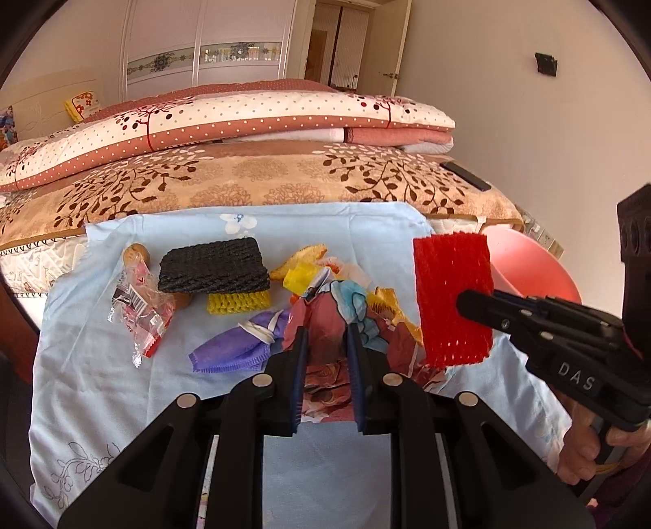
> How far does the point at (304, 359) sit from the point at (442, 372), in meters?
0.110
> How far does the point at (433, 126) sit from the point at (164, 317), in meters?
0.756
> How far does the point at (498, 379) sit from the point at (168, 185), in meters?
0.540
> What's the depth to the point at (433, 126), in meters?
0.593
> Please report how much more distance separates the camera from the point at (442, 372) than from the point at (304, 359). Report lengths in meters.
0.054
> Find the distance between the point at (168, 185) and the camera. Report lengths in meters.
0.359
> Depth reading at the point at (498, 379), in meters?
0.182
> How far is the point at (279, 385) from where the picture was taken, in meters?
0.080
